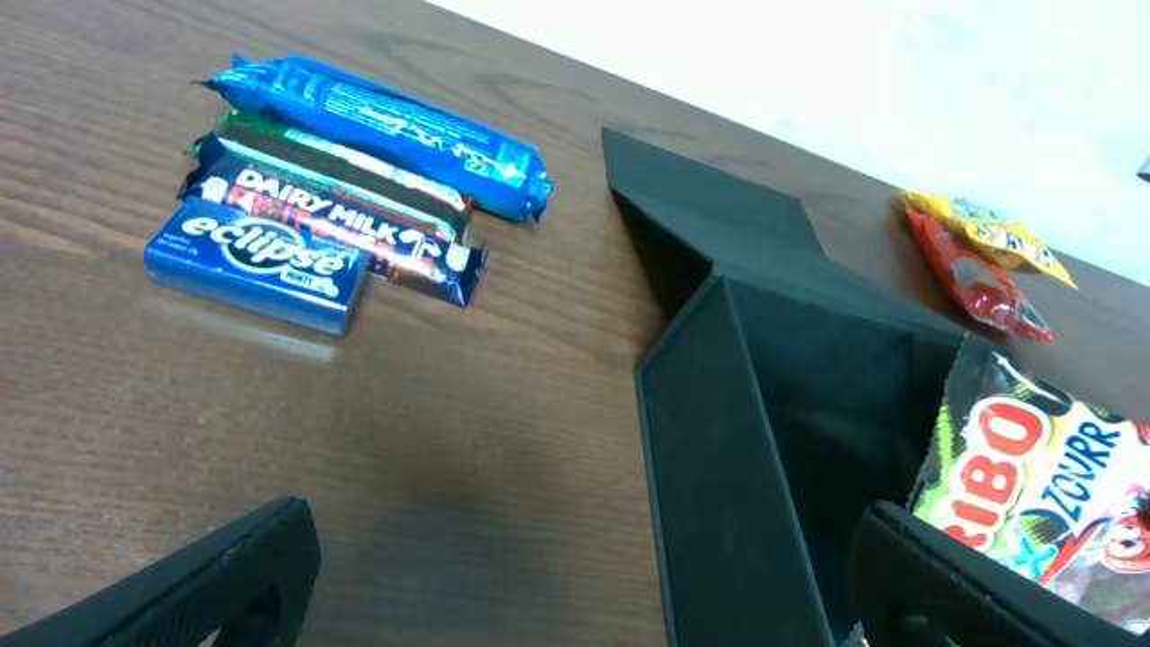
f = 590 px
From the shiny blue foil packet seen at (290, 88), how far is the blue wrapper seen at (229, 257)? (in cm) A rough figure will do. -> 11 centimeters.
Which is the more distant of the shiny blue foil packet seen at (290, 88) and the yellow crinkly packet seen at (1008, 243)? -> The yellow crinkly packet.
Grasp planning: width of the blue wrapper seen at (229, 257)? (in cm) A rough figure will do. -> 4 centimeters.
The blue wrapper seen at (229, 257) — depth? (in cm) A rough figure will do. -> 23 centimeters.
